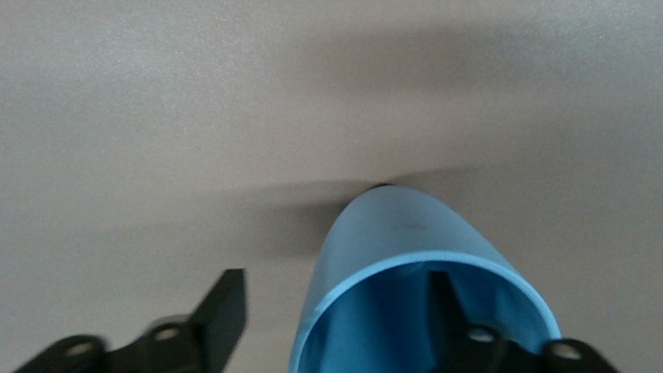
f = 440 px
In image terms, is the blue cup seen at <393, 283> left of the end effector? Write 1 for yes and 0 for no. 0
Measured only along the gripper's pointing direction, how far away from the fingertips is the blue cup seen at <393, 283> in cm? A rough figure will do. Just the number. 4
